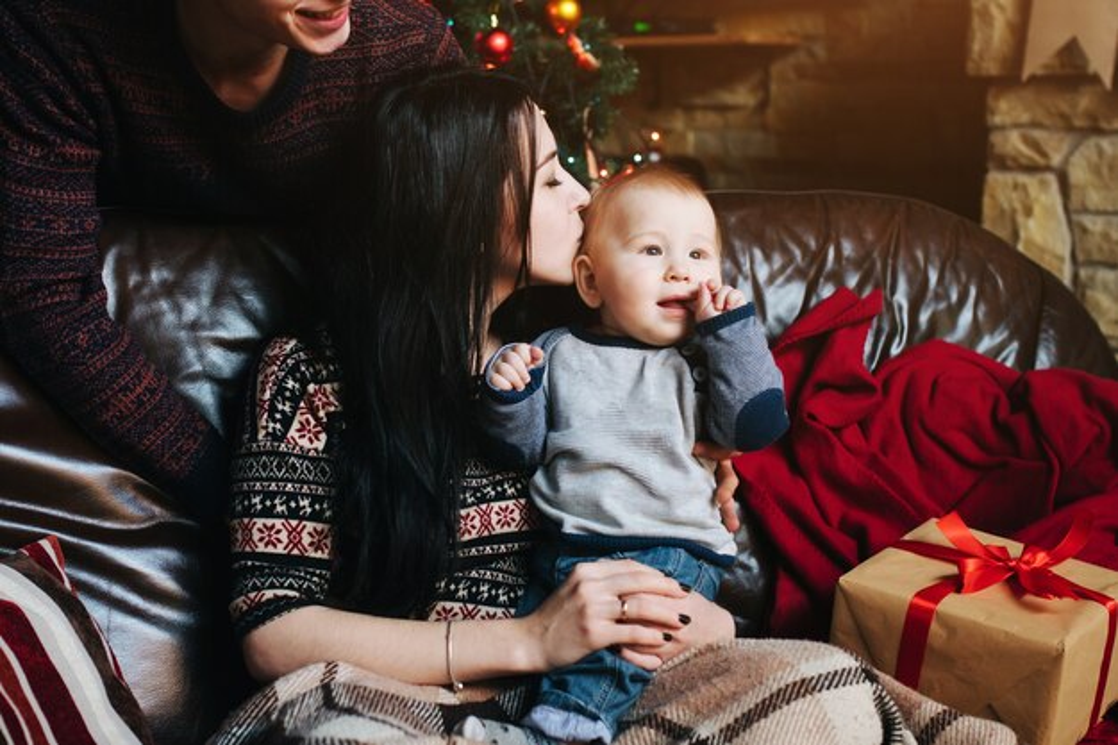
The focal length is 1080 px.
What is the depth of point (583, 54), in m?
2.762
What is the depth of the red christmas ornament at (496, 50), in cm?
258.4
